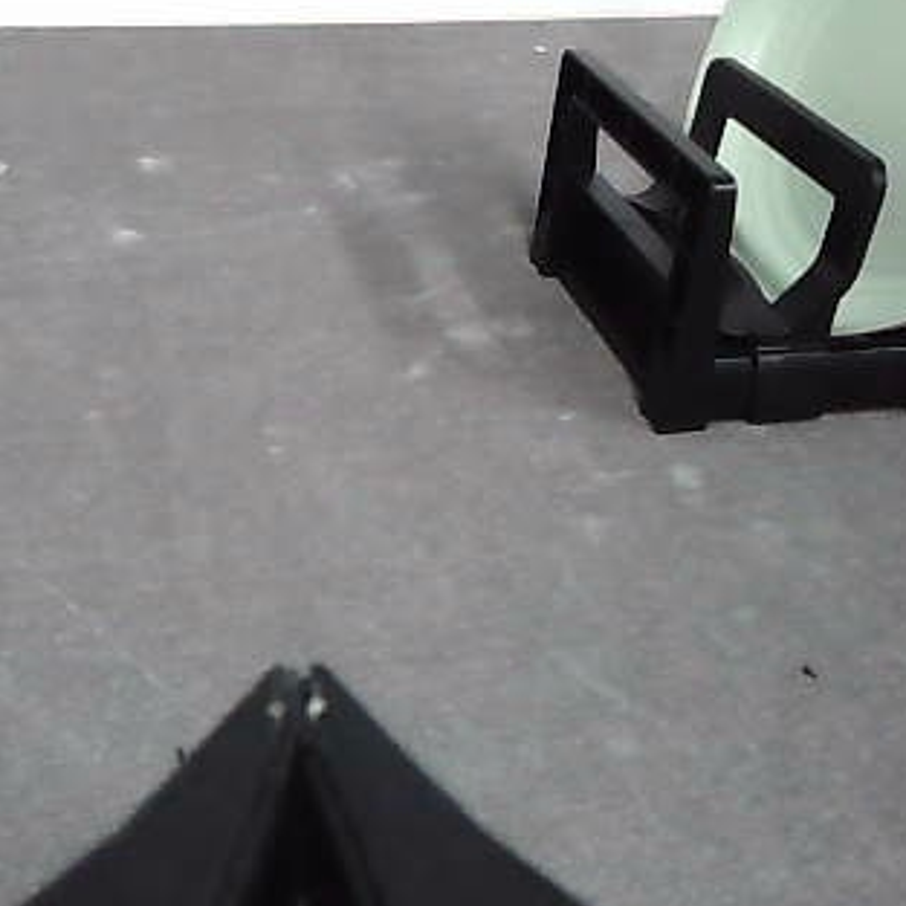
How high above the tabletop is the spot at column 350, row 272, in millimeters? Around 0 mm.
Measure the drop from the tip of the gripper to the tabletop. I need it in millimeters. Around 112 mm.
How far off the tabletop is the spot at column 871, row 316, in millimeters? Around 31 mm.
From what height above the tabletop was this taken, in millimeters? Around 208 mm.
